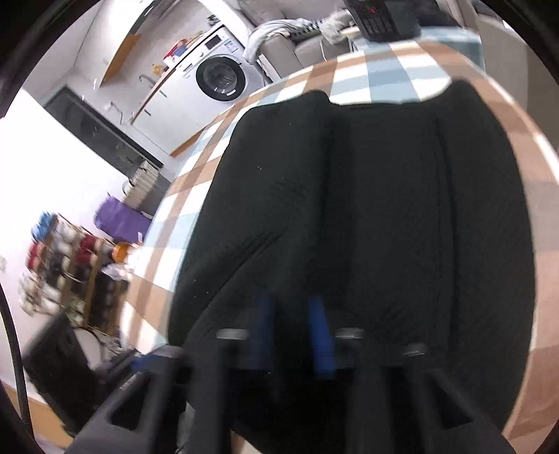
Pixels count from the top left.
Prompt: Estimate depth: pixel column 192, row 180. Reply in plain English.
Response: The depth is 0.41 metres.

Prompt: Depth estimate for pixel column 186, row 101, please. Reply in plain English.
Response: It's 1.85 metres away.

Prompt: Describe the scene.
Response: A piece of black fabric, partly folded over, lies on a checked surface in brown, white and pale blue. Dark, blurry gripper parts reach in from the bottom of the view. Behind the surface are a white front-loading machine with a round door and a rack of colourful items.

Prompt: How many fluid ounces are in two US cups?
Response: Two US cups hold 16 US fluid ounces.

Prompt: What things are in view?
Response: Black fabric, checked cloth, gripper parts, white front-loading machine, rack of colourful items, purple item

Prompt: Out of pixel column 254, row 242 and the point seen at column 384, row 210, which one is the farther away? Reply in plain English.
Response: Pixel column 254, row 242.

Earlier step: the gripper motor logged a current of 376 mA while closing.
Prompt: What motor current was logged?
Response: The logged motor current was 376 mA.

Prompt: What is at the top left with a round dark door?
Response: It is a white front-loading machine that looks like a washing machine.

